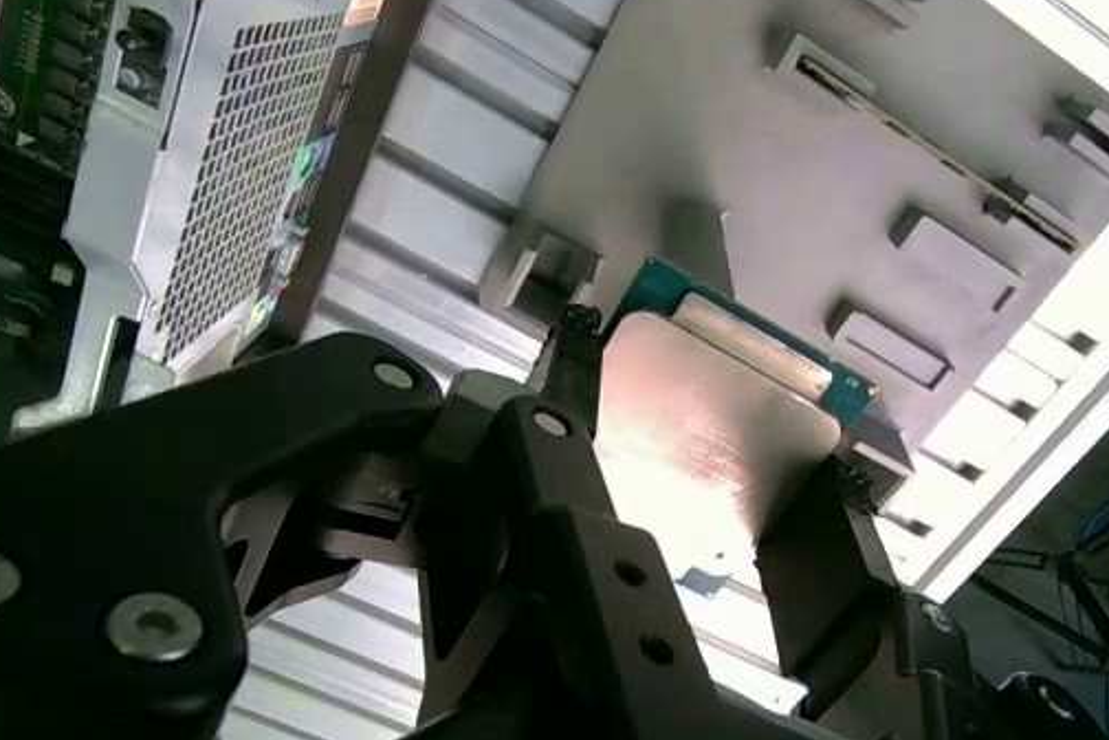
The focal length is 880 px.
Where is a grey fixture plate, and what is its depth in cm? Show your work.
Pixel: (685, 113)
Edge pixels: (588, 76), (1037, 306)
Size in the image = √((1037 − 588)² + (306 − 76)²) = 504 px
Actual size ≈ 21.6 cm
Distance from the camera = focal length × actual size / size in the image = 880 × 21.6 / 504 = 37.7 cm
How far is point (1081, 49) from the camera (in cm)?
33.5
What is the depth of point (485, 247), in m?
0.385
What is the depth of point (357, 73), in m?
0.330
